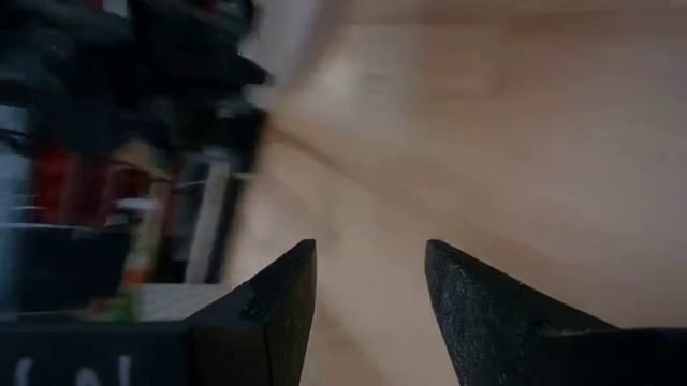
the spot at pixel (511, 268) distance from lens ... 18 cm.
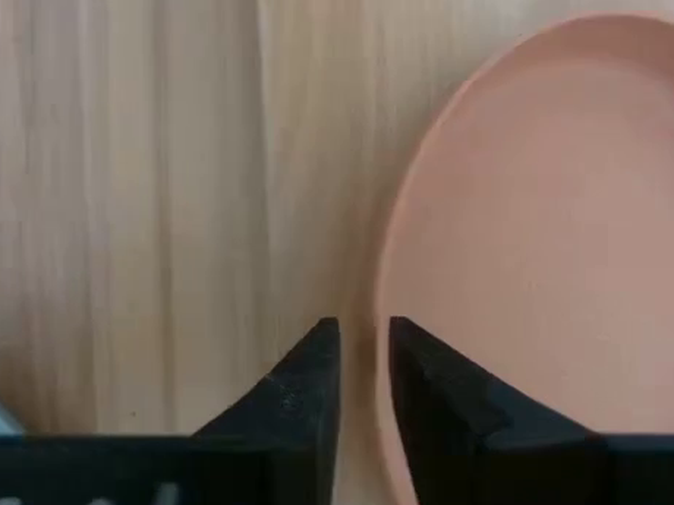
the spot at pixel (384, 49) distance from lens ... 14 cm.
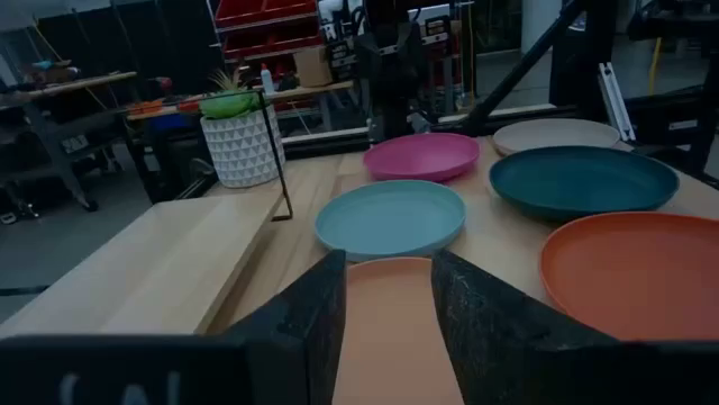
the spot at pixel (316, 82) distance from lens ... 245 cm.
